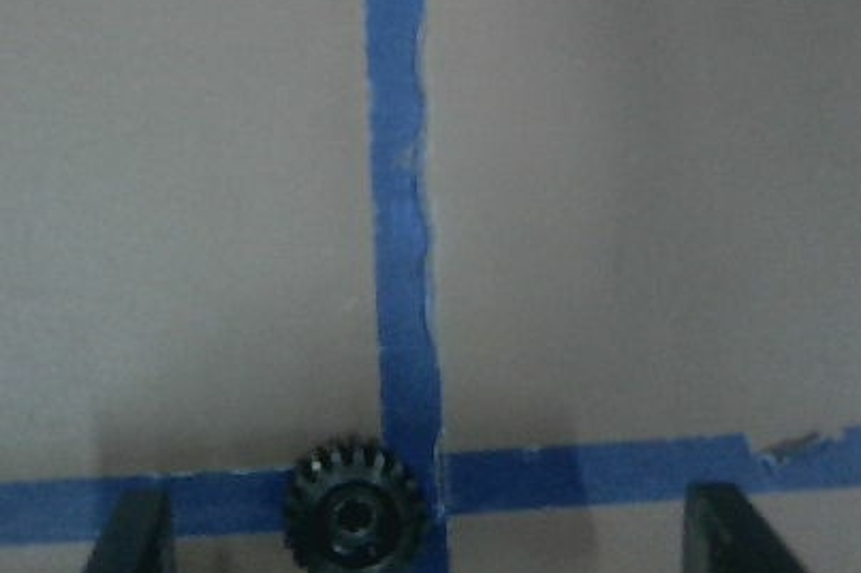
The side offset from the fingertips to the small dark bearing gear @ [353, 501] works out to 1.1 cm to the left.
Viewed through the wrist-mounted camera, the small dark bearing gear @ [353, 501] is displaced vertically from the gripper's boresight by 0.6 cm up.
